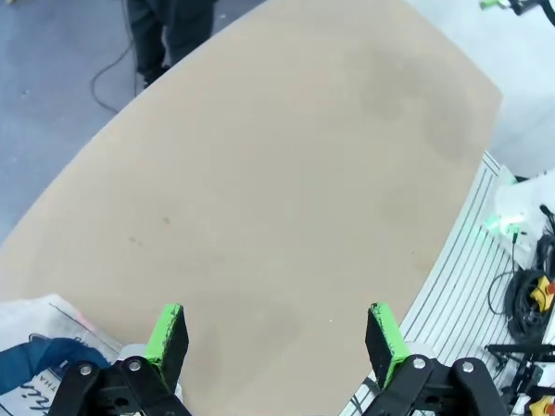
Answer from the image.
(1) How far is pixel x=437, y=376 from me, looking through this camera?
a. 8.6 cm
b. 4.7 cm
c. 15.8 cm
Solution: a
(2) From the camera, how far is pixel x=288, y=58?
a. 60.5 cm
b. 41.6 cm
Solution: a
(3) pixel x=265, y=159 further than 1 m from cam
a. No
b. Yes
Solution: a
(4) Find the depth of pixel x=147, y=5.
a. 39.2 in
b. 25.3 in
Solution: a
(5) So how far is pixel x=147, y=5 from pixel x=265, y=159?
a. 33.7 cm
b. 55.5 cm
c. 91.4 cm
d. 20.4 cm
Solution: c
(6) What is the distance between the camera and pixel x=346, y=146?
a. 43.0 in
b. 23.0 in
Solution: b
